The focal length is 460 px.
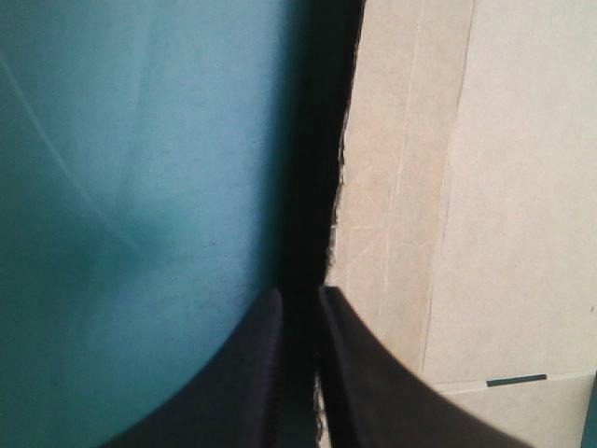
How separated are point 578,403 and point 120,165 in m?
0.348

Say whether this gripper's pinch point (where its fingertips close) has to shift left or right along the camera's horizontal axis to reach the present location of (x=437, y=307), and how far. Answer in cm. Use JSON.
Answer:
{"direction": "right", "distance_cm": 7.9}

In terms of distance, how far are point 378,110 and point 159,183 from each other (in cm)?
10.1

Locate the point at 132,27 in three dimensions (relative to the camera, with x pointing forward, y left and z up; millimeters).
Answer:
(172, 60, 64)

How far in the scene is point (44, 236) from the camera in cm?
17.0

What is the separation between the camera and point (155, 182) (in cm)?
18.3

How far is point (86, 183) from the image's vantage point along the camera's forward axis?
17.3 centimetres

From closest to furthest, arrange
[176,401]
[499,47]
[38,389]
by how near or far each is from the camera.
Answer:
[176,401] → [38,389] → [499,47]

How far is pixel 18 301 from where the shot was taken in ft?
0.561

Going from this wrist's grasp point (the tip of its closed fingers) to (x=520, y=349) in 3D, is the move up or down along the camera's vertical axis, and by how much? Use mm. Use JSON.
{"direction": "down", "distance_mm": 63}

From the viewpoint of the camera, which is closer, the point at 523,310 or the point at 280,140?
the point at 280,140

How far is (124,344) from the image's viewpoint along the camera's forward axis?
0.187 meters

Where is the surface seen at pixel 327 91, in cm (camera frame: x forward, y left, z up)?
(20.2, -1.4, 4.8)

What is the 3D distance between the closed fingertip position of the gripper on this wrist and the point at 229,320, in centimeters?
9.3

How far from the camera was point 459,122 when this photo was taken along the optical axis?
0.249m

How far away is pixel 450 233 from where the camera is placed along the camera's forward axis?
0.854ft

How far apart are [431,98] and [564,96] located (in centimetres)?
10.9

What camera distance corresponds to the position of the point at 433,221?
0.250 m

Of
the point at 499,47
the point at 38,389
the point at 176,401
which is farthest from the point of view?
the point at 499,47

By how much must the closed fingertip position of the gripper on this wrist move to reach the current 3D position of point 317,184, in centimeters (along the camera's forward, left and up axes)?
(7.9, -0.8, 3.9)

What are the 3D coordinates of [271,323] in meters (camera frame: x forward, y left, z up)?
(0.096, 0.005, -0.026)

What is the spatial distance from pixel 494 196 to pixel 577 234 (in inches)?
3.25

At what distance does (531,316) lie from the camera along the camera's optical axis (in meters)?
0.298

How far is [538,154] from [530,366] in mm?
138

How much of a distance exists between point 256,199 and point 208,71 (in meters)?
0.057

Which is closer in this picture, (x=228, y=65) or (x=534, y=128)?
(x=228, y=65)

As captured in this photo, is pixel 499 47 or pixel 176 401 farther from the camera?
pixel 499 47
